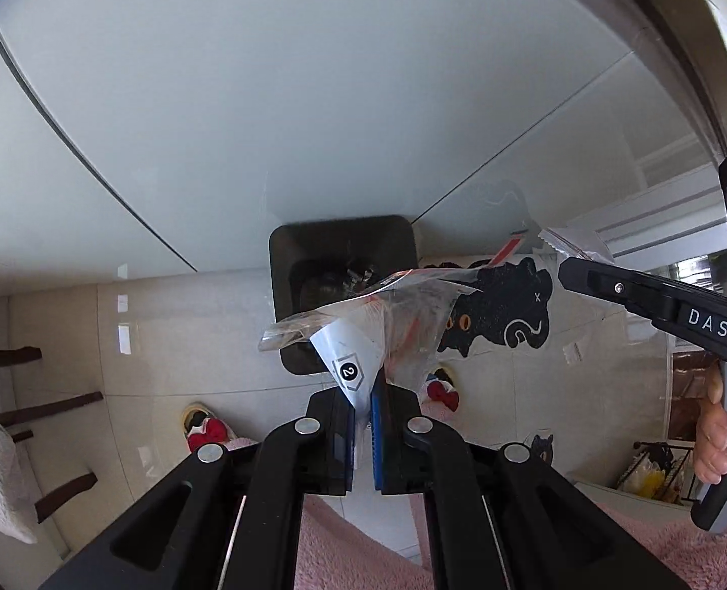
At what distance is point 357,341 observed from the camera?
0.319 ft

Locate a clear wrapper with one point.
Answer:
[389,310]

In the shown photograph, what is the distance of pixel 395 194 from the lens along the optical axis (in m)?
0.35

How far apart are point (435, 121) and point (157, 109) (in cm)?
20.4

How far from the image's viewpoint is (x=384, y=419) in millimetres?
82

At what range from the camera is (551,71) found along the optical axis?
0.14 metres

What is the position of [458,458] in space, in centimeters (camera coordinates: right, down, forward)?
(2.3, 3.9, 6.5)

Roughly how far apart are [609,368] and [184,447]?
5.360ft

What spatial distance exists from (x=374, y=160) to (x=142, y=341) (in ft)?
2.29

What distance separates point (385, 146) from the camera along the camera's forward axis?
246 mm

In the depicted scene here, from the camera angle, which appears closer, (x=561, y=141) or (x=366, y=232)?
(x=561, y=141)

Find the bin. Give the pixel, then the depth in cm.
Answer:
(344, 285), 58.4 cm

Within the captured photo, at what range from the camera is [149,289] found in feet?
2.10

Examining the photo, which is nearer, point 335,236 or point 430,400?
point 335,236

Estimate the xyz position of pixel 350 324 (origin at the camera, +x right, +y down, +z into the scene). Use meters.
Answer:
(-0.004, 0.010, 0.101)

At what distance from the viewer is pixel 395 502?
73.4 cm

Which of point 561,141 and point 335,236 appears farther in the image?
point 335,236

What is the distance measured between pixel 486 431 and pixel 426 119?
897 millimetres

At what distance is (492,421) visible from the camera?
84.4 cm
